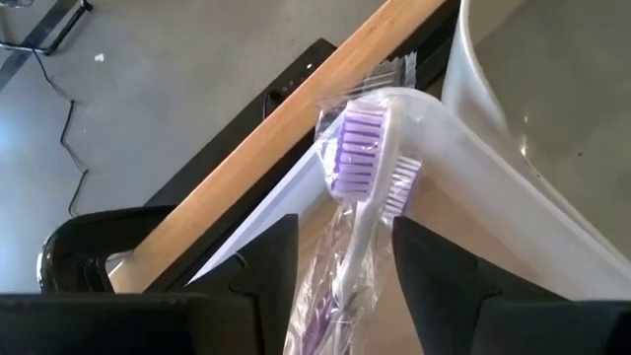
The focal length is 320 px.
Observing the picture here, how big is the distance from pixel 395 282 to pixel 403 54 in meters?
0.106

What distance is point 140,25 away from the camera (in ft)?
3.724

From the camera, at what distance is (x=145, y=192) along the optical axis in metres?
1.093

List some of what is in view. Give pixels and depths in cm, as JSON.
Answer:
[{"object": "purple-bristled toothbrush", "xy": [364, 187], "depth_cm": 9.0}]

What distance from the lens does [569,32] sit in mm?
135

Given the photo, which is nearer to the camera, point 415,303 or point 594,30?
point 415,303

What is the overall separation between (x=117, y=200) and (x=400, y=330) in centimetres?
121.8

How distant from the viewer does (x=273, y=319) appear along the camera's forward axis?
7.1 centimetres

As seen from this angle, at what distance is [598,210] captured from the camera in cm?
13.2

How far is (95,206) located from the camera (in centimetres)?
113.4

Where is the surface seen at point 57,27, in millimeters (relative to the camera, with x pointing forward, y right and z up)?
(1195, -984, 579)

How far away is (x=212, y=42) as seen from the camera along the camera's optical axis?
1074 millimetres

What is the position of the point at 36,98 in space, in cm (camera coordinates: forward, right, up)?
(121.5, -108.0, 31.6)

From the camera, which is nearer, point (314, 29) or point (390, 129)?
point (390, 129)

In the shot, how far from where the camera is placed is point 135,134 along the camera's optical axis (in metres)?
1.116

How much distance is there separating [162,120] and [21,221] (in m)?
0.698

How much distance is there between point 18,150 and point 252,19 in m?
1.046

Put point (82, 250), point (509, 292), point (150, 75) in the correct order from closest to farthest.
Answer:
1. point (509, 292)
2. point (82, 250)
3. point (150, 75)
